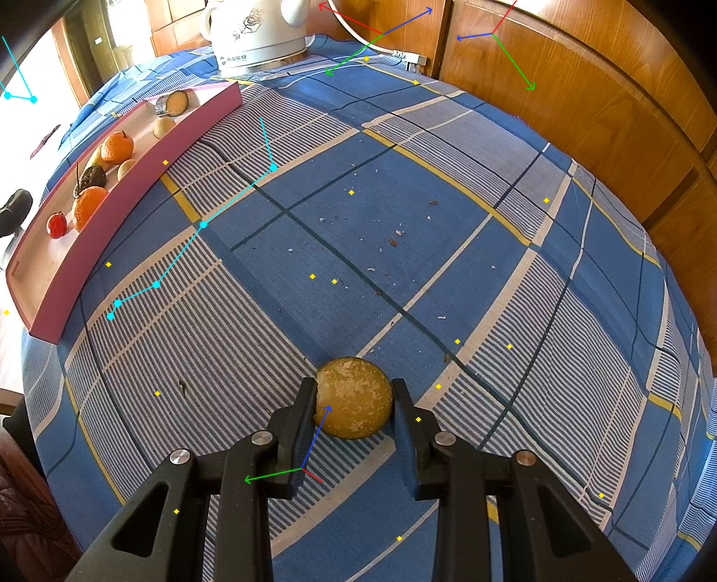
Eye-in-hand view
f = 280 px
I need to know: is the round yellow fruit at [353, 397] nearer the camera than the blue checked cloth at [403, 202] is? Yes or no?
yes
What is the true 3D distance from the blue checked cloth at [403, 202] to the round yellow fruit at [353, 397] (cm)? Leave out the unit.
13.3
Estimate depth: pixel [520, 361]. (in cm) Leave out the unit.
13.3
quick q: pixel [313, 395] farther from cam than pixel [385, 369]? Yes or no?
no
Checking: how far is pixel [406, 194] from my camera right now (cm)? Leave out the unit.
17.4
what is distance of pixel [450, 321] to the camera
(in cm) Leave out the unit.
14.1
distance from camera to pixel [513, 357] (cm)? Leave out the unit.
13.4
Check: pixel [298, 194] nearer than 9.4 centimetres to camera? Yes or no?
no
